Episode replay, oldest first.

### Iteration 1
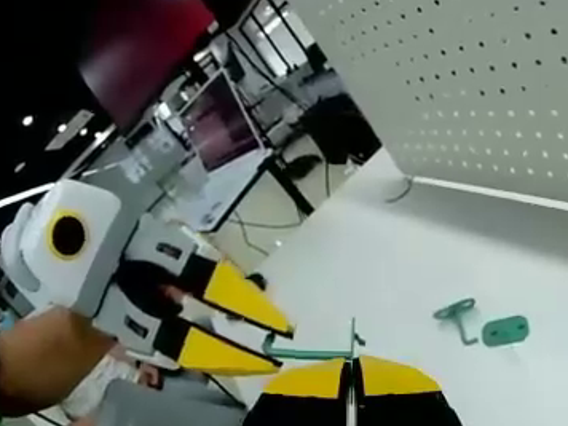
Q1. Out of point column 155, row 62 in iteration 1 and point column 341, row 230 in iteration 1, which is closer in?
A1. point column 341, row 230 in iteration 1


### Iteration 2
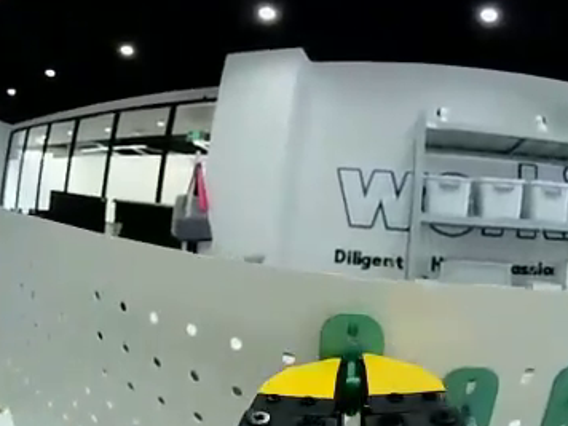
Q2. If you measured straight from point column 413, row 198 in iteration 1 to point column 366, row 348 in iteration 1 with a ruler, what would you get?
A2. 258 mm

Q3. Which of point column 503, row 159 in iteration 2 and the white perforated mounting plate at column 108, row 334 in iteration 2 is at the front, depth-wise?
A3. the white perforated mounting plate at column 108, row 334 in iteration 2

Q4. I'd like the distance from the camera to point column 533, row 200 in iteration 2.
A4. 1586 mm

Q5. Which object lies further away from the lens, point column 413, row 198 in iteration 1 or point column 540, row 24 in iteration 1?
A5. point column 413, row 198 in iteration 1

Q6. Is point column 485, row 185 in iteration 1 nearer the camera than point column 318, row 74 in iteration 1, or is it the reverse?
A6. point column 485, row 185 in iteration 1

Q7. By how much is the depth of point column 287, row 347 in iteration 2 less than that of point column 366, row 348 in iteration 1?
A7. 209 mm

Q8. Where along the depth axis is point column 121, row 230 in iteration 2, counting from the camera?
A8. 3620 mm

